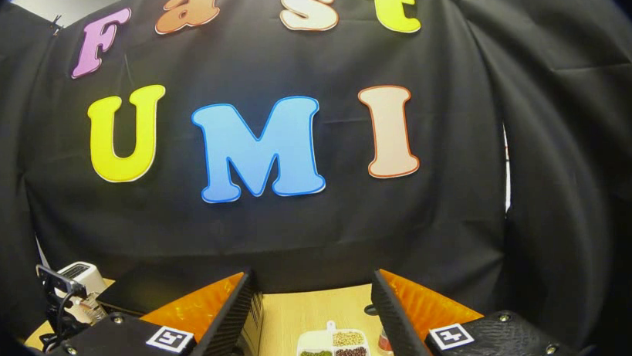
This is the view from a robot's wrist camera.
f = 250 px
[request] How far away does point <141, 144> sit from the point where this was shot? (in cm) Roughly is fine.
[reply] 56cm
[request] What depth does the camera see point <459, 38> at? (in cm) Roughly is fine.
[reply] 63cm
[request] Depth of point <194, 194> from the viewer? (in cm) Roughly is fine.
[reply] 63cm
